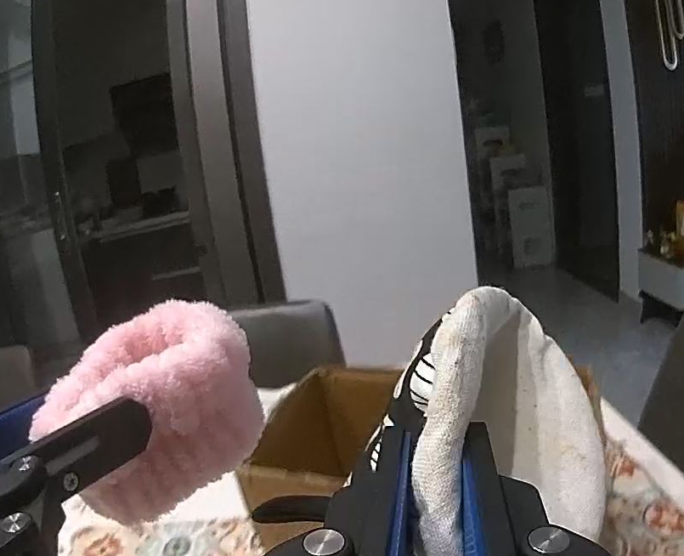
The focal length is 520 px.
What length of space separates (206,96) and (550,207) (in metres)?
2.742

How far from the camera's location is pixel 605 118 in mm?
2599

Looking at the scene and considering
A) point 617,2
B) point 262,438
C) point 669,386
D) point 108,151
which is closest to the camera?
point 262,438

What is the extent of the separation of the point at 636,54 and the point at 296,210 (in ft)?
6.187

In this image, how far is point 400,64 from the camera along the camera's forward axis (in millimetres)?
1441

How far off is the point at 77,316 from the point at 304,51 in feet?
3.797

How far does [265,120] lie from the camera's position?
1.475 meters

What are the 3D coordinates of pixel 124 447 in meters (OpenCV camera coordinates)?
(-0.066, 0.049, 0.141)

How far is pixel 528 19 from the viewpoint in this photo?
324.4 centimetres

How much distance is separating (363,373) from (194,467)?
272 mm

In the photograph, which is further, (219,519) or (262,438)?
(219,519)

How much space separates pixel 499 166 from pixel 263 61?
2.711m

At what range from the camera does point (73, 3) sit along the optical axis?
111.52 inches

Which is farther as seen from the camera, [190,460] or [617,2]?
[617,2]

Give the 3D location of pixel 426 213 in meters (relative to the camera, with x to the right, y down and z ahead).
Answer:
(0.250, -0.193, 1.553)

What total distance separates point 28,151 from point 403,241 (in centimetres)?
136.5

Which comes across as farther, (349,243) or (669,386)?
(349,243)

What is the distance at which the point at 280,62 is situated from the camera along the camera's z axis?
1433 mm

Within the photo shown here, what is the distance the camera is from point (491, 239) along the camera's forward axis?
3.924m

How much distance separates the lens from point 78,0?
9.238 feet

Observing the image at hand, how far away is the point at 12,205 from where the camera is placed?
1.640m

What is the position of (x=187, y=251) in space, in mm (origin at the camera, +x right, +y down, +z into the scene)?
(-1075, -189, 3523)

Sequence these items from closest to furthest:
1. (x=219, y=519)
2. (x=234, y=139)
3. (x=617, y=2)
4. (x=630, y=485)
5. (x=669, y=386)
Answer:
(x=630, y=485)
(x=219, y=519)
(x=669, y=386)
(x=234, y=139)
(x=617, y=2)
